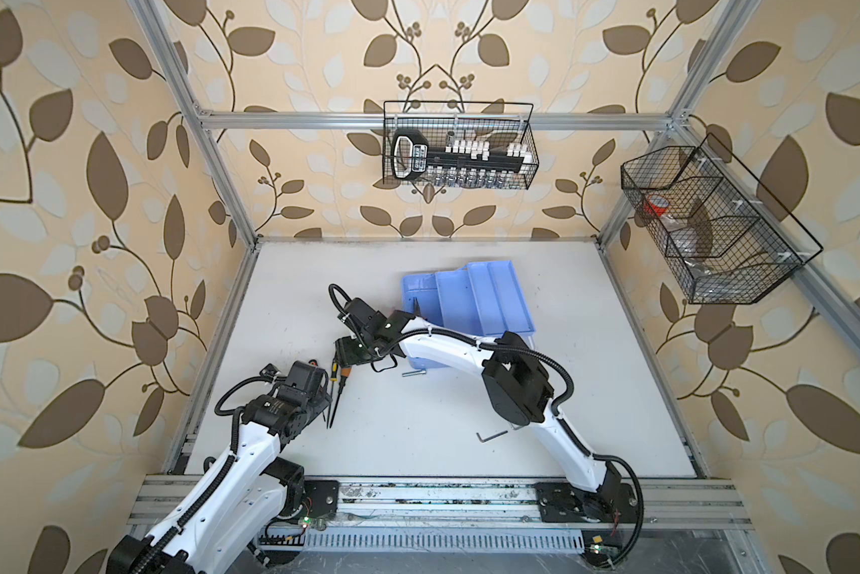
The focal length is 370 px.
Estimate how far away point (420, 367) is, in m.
0.941
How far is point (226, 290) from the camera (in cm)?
115.0
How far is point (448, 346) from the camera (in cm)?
61.8
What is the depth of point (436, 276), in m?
1.007
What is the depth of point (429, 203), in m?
1.155
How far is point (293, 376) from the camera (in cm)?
65.3
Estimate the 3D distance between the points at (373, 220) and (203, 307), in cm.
55.8
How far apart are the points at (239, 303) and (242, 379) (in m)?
0.397
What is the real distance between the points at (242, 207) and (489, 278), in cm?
79.1
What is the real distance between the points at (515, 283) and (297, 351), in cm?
60.2
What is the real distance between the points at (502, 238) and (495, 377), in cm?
79.9
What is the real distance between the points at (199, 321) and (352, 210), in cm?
53.8
